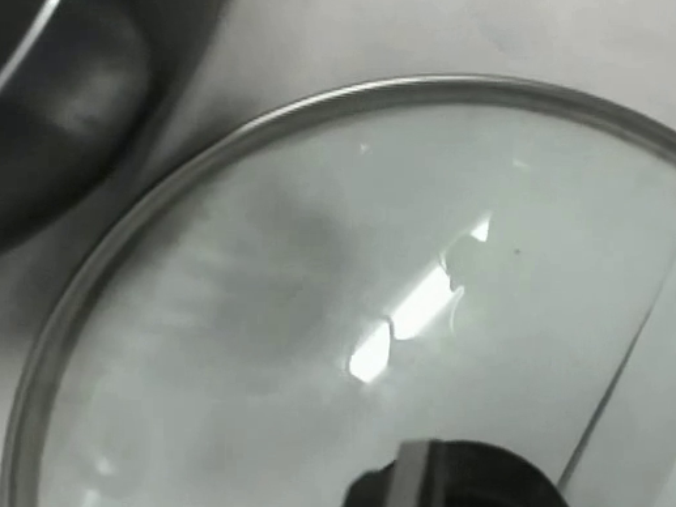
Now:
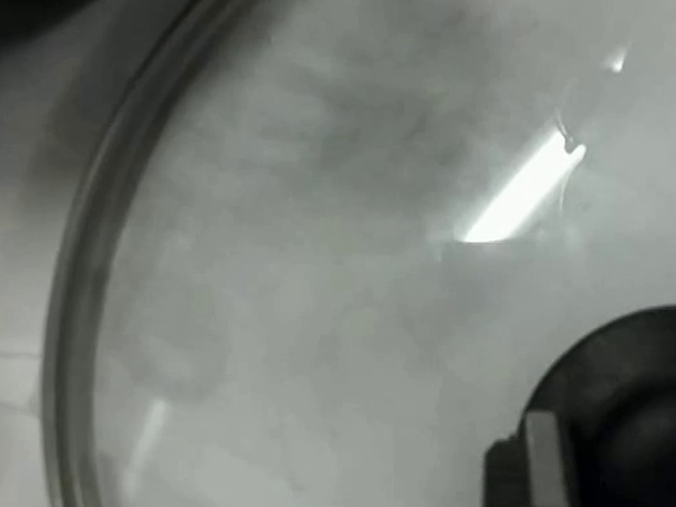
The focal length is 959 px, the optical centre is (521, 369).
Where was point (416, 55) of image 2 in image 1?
[287, 250]
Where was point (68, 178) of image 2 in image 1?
[26, 333]
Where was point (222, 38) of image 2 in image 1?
[144, 235]
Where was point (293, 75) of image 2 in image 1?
[196, 262]
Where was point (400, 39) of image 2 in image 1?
[276, 239]
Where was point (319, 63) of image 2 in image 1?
[216, 254]
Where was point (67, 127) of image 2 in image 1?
[27, 296]
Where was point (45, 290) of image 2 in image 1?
[6, 415]
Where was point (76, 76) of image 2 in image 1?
[35, 260]
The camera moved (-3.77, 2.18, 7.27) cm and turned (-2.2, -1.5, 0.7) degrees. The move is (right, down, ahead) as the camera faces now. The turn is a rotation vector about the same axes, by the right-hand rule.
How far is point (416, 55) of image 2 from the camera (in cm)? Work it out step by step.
Same point in image 1: (287, 250)
Lens distortion: small
With the camera's turn undone = (287, 250) rotated by (2.2, 1.5, -0.7) degrees = (311, 216)
Shift in y = 216 - 55 = 161 px
Pixels from centre = 216 - 369 = -153 px
Depth = (focal length * move down - pixels from centre * move ahead) / shift = (959 * 2.18 - (-153) * 7.27) / 161 = (2090.62 - (-1112.31)) / 161 = 3202.93 / 161 = 19.9 cm
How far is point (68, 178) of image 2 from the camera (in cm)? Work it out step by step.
Same point in image 1: (26, 333)
Lens distortion: small
With the camera's turn undone = (26, 333) rotated by (2.2, 1.5, -0.7) degrees = (56, 303)
Shift in y = 303 - 178 = 125 px
Pixels from centre = 303 - 369 = -66 px
Depth = (focal length * move down - pixels from centre * move ahead) / shift = (959 * 2.18 - (-66) * 7.27) / 125 = (2090.62 - (-479.82)) / 125 = 2570.44 / 125 = 20.6 cm
